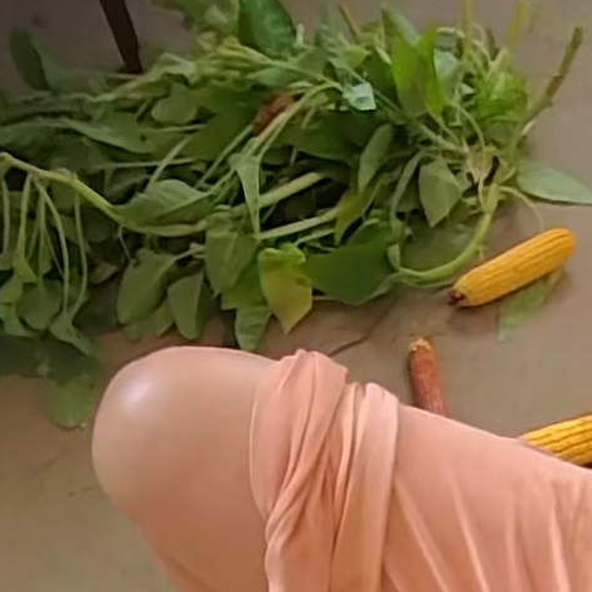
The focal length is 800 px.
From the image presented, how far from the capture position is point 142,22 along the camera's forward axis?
47.89 inches

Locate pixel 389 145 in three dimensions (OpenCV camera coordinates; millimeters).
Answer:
(118, -184, 1032)

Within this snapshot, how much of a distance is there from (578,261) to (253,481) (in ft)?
2.634

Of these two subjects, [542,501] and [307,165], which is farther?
[307,165]

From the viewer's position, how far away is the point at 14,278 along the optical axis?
940mm

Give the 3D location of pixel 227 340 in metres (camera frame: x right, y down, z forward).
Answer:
(-0.084, 0.057, 1.001)

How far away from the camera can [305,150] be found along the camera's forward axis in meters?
1.019

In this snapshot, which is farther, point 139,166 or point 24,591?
point 139,166

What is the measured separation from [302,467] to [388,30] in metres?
0.840

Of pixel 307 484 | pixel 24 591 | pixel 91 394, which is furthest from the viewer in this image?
pixel 91 394

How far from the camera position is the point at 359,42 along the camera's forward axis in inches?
47.40

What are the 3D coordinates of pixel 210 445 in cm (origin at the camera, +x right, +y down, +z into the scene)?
(-4.0, 7.0, 37.3)

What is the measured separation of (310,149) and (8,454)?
19.89 inches

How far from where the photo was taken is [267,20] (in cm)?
108.8

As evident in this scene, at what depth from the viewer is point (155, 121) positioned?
101.4 centimetres

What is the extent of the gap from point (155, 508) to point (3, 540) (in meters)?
0.514

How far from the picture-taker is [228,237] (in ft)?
3.146

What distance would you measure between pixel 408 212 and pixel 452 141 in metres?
0.108

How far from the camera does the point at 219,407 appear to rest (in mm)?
385

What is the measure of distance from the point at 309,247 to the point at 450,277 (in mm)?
186

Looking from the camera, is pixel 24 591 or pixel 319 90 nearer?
pixel 24 591

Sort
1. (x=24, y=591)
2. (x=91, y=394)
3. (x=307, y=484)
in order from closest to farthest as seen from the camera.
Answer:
(x=307, y=484) → (x=24, y=591) → (x=91, y=394)

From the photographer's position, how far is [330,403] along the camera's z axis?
385 millimetres
